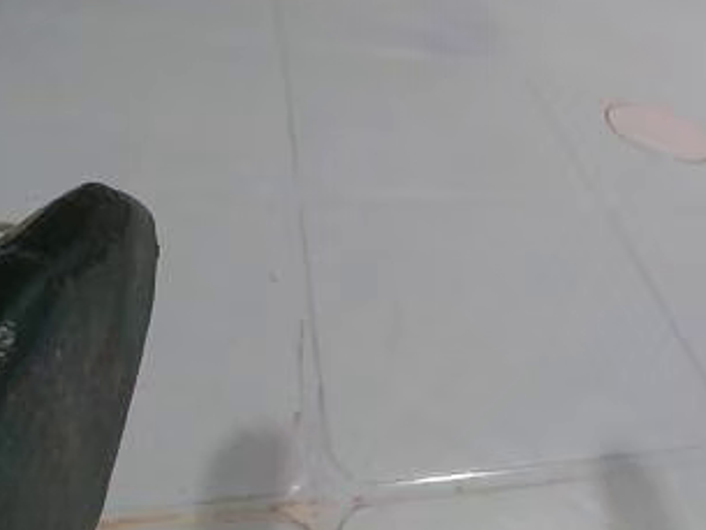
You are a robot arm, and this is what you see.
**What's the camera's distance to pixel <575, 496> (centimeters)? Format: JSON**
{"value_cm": 21.1}

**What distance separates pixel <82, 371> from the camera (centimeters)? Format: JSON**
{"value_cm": 8.1}

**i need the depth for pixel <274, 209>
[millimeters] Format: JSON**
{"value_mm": 280}

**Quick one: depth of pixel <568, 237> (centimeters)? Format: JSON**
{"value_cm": 30.3}

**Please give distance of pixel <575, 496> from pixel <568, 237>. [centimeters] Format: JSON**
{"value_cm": 11.2}

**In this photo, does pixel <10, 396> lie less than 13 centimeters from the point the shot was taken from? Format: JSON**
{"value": true}

